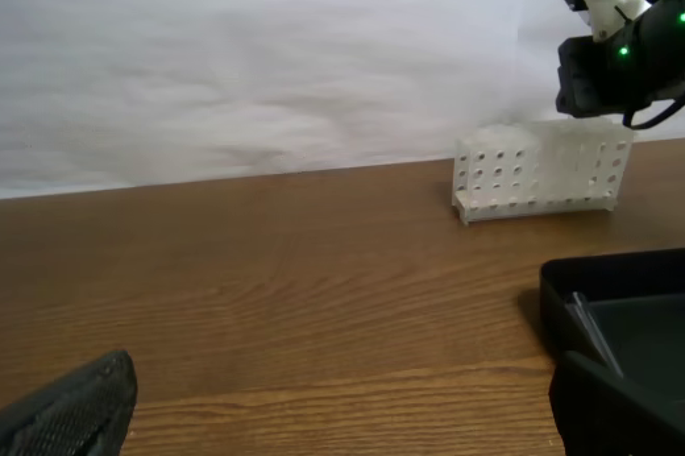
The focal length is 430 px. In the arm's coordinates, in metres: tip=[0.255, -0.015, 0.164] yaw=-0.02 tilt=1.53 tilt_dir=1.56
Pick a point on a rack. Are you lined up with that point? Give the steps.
Rack: pixel (543, 170)
Going straight down, the gripper lands: below the image
Gap right in the image ≈ 0.189 m
Gap up in the image ≈ 0.375 m
Image right, in the arm's axes = (cos(yaw), sin(yaw)) = (cos(-0.02), sin(-0.02)) = (1.000, -0.020)
Image up, in the arm's axes = (-sin(yaw), cos(yaw)) = (0.020, 1.000)
Move = gap right * image right + gap up * image up = 0.189 * (1.000, -0.020) + 0.375 * (0.020, 1.000) = (0.197, 0.371) m
Goal = tip + move = (0.255, -0.015) + (0.197, 0.371) = (0.452, 0.356) m
Length of the move = sqrt(0.197^2 + 0.371^2) = 0.420 m
Lined up (within 0.02 m)? 0.420 >= 0.02, so no
